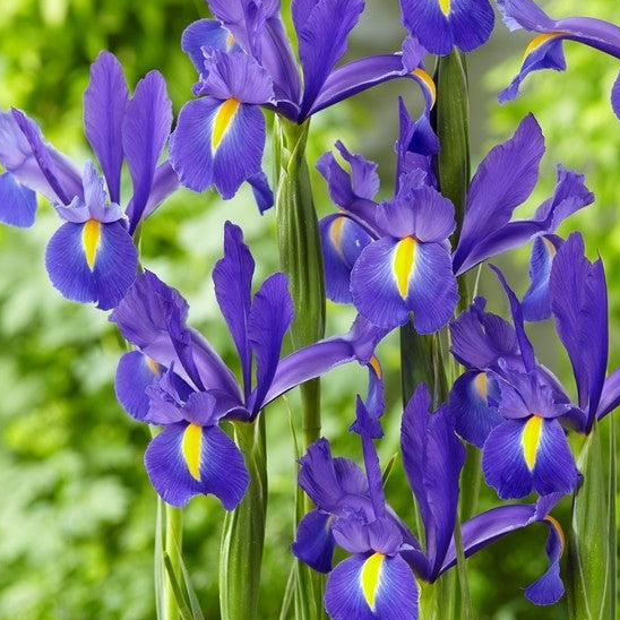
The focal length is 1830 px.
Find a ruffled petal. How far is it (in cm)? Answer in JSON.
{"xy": [196, 465], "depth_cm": 54.2}
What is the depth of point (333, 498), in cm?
56.1
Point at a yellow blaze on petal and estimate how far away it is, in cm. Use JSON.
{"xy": [404, 263], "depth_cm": 54.5}
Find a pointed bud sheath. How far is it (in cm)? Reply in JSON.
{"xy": [301, 255], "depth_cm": 57.9}
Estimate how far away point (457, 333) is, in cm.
56.3
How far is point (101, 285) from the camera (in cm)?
55.6
